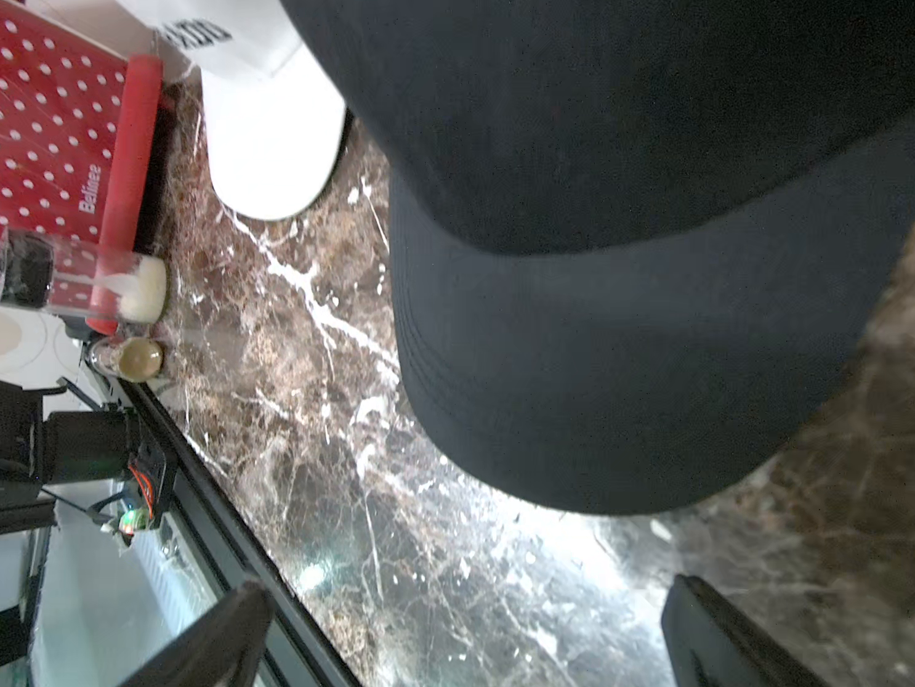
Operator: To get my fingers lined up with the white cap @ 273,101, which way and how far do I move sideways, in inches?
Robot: 5.1 left
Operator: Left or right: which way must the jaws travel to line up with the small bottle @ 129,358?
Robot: left
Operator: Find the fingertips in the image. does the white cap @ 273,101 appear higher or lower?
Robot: higher
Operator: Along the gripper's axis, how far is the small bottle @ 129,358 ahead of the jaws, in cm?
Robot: 28.5
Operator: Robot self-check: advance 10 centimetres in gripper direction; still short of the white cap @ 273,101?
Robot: yep
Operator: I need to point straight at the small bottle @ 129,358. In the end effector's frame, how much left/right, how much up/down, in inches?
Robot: 12.8 left / 3.2 down
